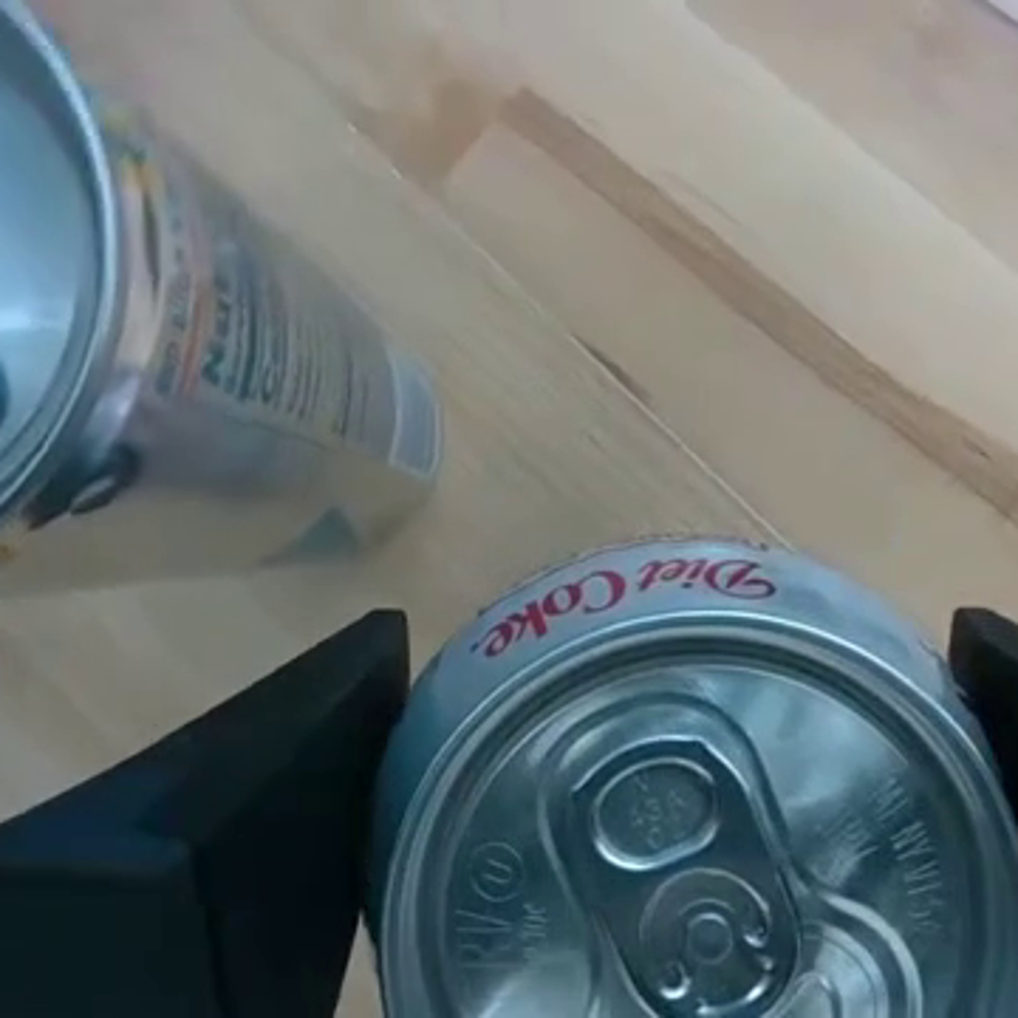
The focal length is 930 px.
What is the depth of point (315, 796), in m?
0.079
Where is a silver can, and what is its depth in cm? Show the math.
Location: (699, 829)
Endpoints: (380, 779), (996, 779)
Apparent size = 996 − 380 = 616 px
Physical size ≈ 5.5 cm
Distance from the camera = focal length × physical size / apparent size = 930 × 5.5 / 616 = 8.3 cm
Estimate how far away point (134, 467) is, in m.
0.077
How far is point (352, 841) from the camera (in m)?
0.086
